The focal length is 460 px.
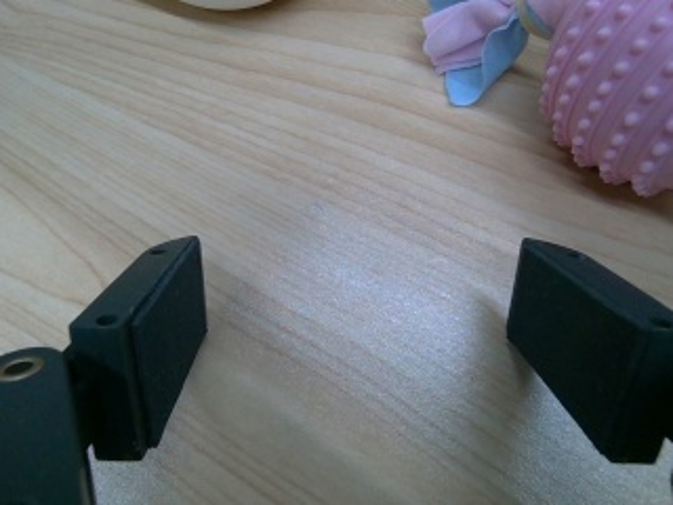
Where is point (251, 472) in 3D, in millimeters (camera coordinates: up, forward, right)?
(-43, 89, -17)

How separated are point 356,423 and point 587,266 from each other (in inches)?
2.10

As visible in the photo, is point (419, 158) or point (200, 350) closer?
point (200, 350)

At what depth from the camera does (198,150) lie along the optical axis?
12.7cm

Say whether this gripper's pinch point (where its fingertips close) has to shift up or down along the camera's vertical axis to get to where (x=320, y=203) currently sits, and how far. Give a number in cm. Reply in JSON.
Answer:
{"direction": "up", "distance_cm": 1.9}

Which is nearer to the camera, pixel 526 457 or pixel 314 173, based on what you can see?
pixel 526 457

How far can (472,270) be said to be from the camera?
112 mm

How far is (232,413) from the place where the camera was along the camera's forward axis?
9.4 centimetres

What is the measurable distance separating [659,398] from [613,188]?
7.6 centimetres

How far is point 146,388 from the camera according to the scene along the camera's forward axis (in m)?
0.06

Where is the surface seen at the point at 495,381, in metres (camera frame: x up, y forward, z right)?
(-0.028, 0.100, 0.034)

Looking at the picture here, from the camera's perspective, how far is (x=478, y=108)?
13.8 centimetres

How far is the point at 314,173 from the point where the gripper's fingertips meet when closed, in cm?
3.2

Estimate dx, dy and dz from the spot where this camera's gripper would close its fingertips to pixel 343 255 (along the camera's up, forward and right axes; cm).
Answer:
(0.6, 0.0, -0.3)

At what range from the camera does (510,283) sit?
0.11 metres

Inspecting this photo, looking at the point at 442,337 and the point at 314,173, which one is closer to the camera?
the point at 442,337

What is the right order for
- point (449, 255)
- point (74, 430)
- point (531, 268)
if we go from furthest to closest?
point (449, 255)
point (531, 268)
point (74, 430)

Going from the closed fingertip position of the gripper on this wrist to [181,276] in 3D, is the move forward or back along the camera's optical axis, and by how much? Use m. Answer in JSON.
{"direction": "back", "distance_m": 0.036}

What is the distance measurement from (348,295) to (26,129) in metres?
0.11

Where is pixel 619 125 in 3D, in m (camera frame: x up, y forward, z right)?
(0.027, 0.100, 0.061)

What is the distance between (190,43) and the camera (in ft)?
0.49

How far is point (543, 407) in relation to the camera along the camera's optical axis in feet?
0.32

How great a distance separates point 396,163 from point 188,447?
8.7 cm

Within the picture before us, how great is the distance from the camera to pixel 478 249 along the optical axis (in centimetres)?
11.5

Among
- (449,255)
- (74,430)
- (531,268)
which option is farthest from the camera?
(449,255)

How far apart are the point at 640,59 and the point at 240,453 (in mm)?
112

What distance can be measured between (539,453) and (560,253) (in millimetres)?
41
